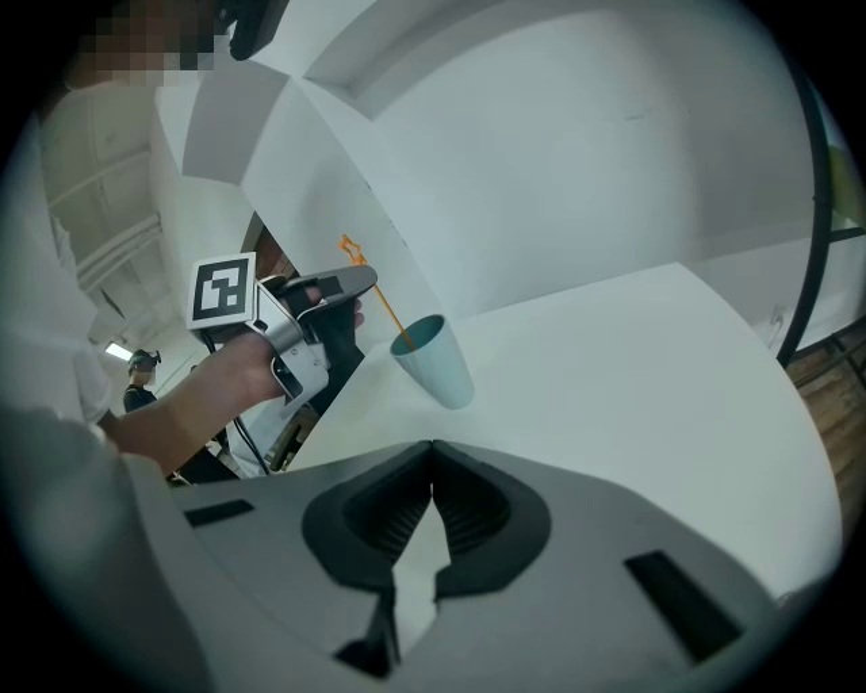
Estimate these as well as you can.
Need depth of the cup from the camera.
233 mm
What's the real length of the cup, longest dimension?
127 mm
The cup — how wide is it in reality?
68 mm
